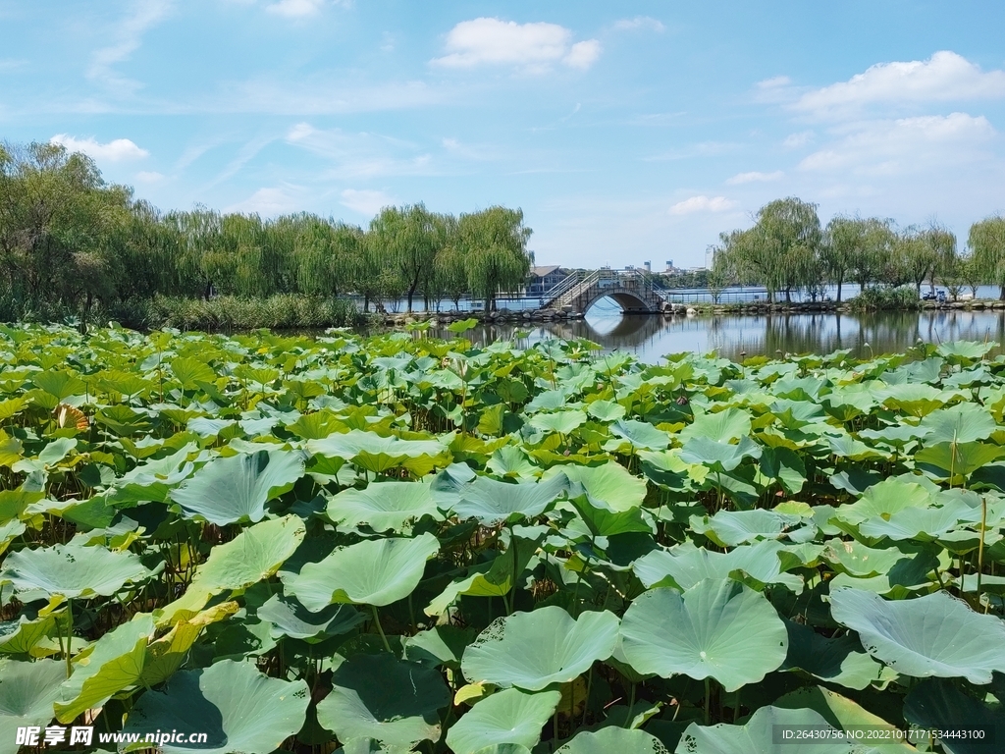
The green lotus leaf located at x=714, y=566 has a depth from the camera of 3.04 m.
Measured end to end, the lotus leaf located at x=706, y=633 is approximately 0.49 m.
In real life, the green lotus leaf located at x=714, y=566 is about 0.54 m long.
